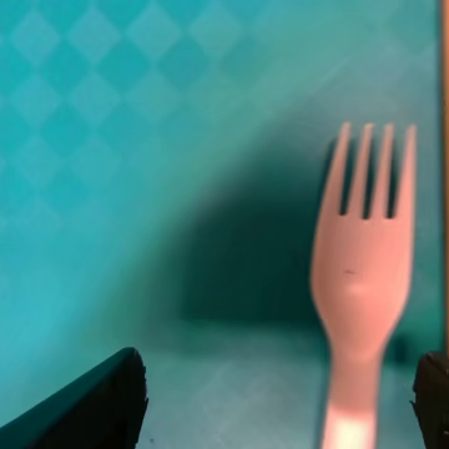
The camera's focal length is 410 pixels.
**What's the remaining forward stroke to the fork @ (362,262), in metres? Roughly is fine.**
I'd say 0.02 m.

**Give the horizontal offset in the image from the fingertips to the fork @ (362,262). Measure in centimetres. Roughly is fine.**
2 cm right, roughly.

